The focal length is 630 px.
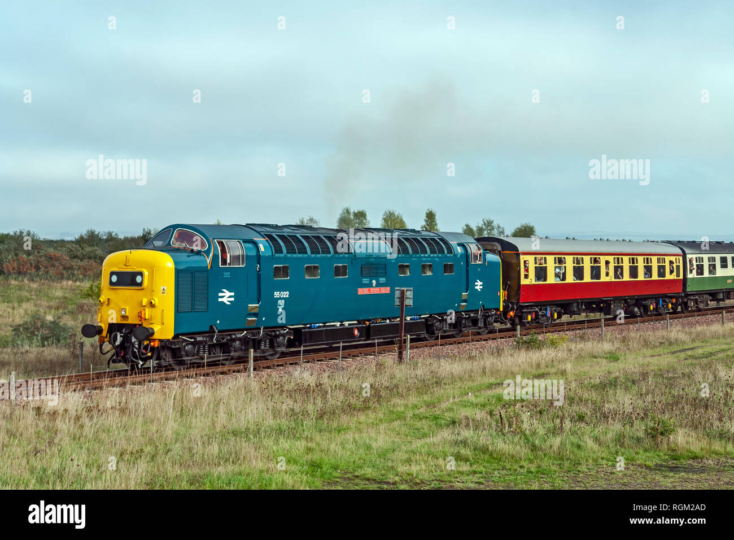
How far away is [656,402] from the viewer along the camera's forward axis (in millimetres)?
14016

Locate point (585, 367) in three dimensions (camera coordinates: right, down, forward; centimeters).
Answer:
(704, 314, 2034)

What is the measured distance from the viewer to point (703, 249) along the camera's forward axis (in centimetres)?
4281

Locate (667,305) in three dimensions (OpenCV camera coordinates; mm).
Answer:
(19326, 2268, 40531)

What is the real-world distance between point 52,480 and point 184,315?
962cm

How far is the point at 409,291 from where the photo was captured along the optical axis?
2300cm

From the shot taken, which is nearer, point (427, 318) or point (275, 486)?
point (275, 486)

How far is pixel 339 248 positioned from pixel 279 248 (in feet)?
9.25

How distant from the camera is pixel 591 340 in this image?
26.5m

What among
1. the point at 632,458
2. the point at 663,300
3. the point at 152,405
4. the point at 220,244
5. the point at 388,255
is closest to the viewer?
the point at 632,458

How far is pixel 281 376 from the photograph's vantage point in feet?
58.6

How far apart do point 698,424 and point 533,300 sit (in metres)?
19.2

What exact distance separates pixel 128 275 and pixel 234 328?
3516mm

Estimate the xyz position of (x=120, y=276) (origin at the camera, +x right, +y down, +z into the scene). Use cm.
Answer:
(-724, 19, 1853)

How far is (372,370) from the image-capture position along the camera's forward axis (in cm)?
1919

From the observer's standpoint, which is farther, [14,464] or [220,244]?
[220,244]

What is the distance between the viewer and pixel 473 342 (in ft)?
88.6

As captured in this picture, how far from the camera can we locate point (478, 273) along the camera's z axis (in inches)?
1124

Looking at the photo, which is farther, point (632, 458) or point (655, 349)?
point (655, 349)

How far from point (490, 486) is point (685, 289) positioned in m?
37.5

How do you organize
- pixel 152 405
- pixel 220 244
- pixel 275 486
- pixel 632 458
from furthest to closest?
1. pixel 220 244
2. pixel 152 405
3. pixel 632 458
4. pixel 275 486

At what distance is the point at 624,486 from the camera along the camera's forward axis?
29.5 ft

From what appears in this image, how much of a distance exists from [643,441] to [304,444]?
6051mm
